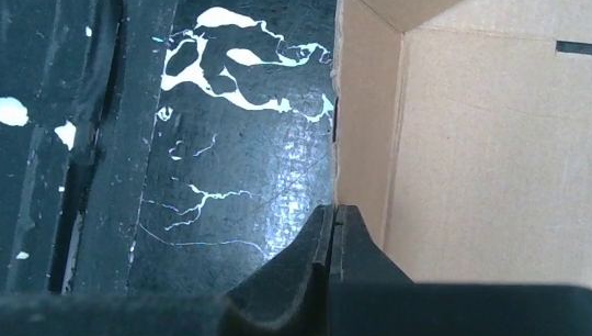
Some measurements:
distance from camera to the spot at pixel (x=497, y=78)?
18.2 cm
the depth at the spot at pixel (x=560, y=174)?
17.8 cm
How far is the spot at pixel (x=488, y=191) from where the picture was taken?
18.4 cm
